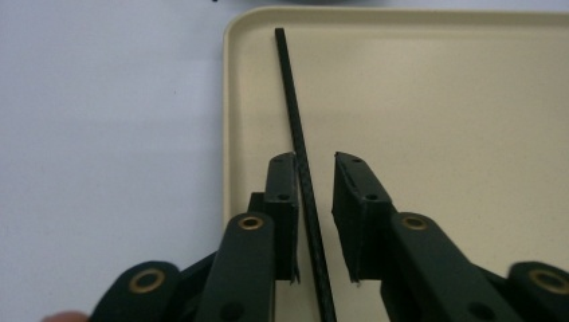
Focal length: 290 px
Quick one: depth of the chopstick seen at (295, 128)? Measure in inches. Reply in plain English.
In this image, the depth of the chopstick seen at (295, 128) is roughly 5.7 in.

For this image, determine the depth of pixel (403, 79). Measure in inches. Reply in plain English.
Pixel (403, 79) sits 7.0 in from the camera.

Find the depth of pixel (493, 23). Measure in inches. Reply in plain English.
The z-distance from the camera to pixel (493, 23) is 8.5 in.

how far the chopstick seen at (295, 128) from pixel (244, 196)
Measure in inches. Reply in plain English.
The chopstick seen at (295, 128) and pixel (244, 196) are 1.7 in apart.

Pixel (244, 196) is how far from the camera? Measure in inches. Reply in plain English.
The z-distance from the camera to pixel (244, 196) is 4.9 in.

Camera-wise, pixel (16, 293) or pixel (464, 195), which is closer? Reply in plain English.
Comparing how far pixel (16, 293) and pixel (464, 195) are from the camera, the nearer is pixel (16, 293).

